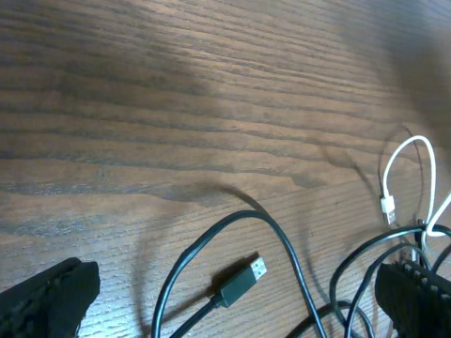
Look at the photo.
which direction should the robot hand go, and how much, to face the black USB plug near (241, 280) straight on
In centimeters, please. right: 0.3; down: 7.5
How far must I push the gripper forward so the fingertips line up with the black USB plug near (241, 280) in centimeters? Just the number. 7.1
